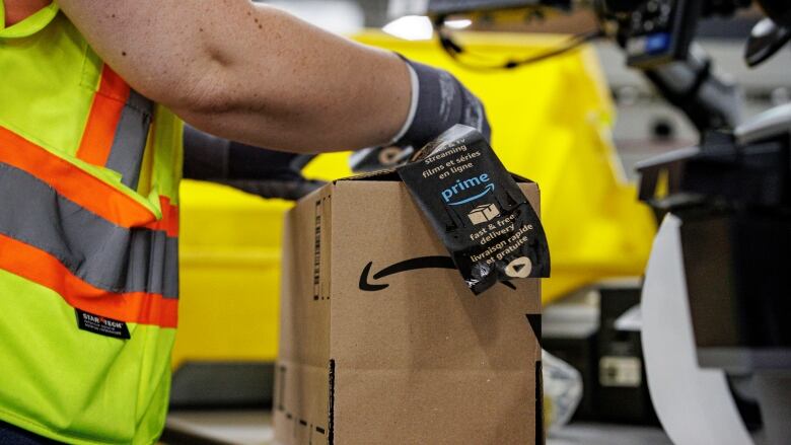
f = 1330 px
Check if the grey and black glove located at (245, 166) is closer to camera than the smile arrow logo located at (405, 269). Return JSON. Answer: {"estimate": false}
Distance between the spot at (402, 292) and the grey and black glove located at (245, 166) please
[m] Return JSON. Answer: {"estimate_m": 0.42}
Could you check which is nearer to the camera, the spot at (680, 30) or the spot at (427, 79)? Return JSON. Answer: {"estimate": "spot at (427, 79)"}
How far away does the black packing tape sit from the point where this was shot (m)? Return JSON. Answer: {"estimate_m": 1.20}
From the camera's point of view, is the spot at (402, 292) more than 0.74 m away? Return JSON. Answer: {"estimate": true}
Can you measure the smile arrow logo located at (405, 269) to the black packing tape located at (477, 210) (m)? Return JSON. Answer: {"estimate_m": 0.09}
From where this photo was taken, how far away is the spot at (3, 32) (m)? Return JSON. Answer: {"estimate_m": 1.19}
